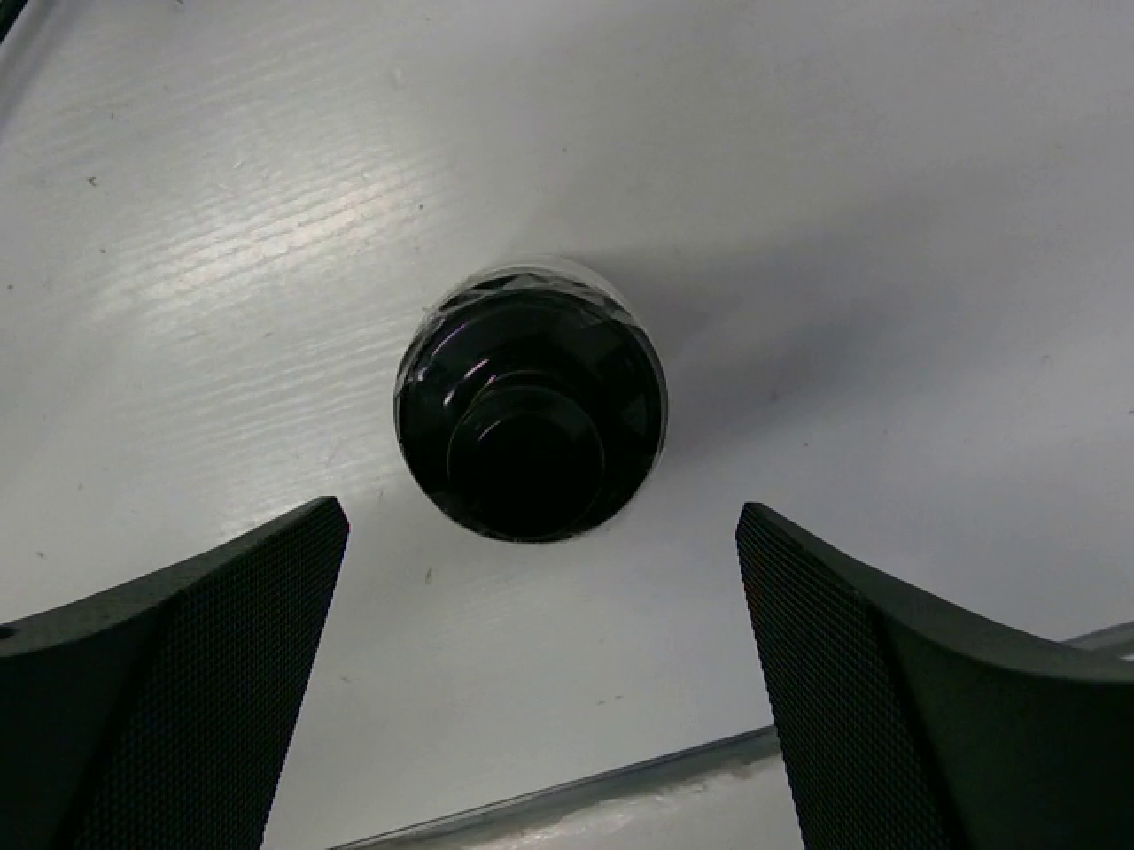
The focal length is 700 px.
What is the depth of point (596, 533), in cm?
26.1
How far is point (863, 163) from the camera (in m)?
0.228
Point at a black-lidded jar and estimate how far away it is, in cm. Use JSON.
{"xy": [534, 406], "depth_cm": 12.1}
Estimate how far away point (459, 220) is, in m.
0.232
